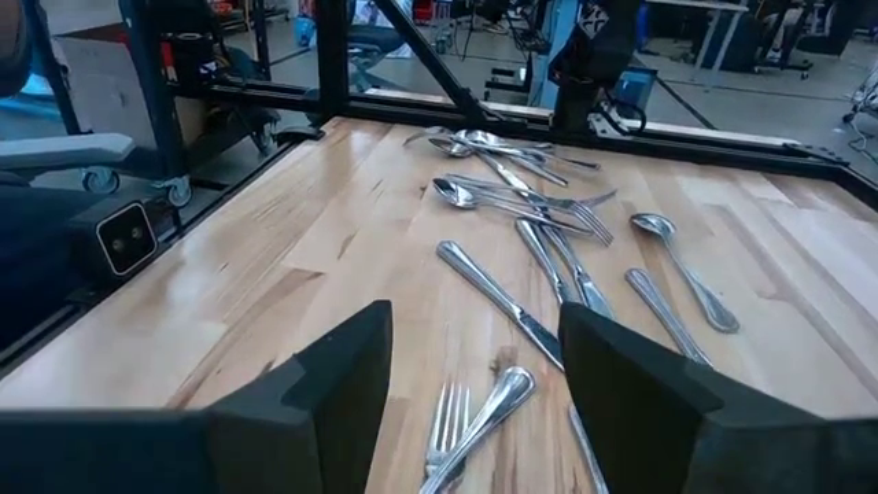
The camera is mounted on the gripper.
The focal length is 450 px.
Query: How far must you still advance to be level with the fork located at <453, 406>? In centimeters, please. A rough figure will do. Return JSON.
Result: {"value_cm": 11}
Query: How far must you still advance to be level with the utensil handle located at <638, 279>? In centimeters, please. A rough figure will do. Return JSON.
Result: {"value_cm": 24}
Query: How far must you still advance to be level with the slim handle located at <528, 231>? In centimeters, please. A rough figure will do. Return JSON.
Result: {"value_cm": 30}
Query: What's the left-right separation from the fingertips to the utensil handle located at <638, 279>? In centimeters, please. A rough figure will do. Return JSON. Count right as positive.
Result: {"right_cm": 16}
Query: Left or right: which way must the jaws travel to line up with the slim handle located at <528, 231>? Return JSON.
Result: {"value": "right"}
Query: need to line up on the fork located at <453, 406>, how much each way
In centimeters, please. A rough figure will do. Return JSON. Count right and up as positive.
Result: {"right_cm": 0, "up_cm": -12}
